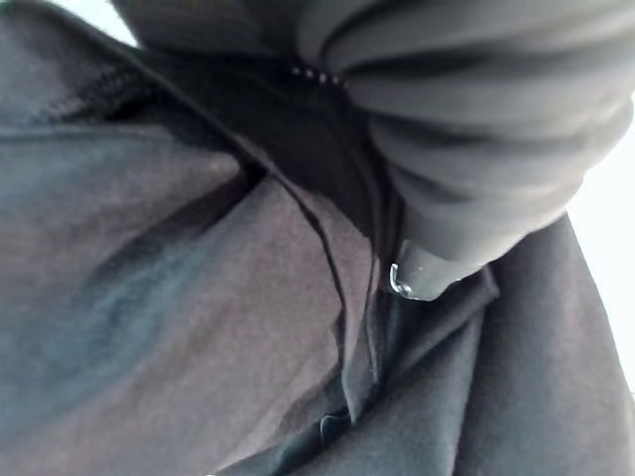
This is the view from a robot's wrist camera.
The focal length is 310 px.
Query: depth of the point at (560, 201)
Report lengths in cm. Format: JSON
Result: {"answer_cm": 6}
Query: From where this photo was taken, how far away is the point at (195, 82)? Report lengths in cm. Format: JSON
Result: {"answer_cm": 7}
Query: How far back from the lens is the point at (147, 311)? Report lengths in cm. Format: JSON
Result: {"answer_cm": 7}
